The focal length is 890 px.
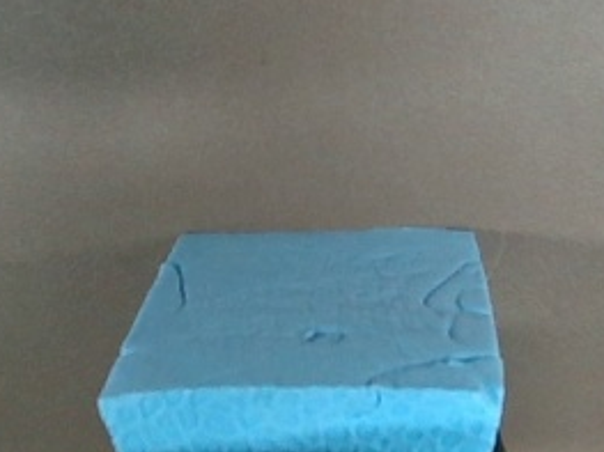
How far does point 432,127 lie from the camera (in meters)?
0.166

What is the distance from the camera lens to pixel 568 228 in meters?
0.171

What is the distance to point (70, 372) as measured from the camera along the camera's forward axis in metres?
0.194

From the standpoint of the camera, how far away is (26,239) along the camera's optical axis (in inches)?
7.22

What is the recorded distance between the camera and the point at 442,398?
0.130 m

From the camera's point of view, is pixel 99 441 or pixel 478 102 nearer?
pixel 478 102

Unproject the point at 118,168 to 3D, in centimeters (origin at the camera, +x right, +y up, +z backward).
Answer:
(-3.5, 1.1, -17.6)

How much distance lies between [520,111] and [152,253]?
0.255 feet

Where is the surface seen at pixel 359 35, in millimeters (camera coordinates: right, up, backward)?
(11, 35, -161)

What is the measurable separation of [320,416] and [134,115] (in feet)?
0.233

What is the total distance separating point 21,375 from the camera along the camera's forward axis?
19.5 centimetres

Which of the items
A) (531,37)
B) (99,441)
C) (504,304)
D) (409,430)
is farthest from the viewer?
(99,441)

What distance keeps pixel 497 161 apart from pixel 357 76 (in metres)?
0.031

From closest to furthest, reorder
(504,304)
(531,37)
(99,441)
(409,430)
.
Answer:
(409,430)
(531,37)
(504,304)
(99,441)

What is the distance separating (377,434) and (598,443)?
7.7 cm

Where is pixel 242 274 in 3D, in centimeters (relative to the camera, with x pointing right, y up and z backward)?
(-1.0, -0.8, -16.3)

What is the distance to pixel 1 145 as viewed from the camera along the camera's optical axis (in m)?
0.176

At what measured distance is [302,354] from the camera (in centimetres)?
14.0

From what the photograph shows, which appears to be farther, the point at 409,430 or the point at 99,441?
the point at 99,441

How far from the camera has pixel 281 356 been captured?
13.9 cm

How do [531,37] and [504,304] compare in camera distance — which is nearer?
[531,37]

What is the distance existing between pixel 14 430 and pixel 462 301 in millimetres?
106

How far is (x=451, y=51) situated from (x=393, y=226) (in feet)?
0.119
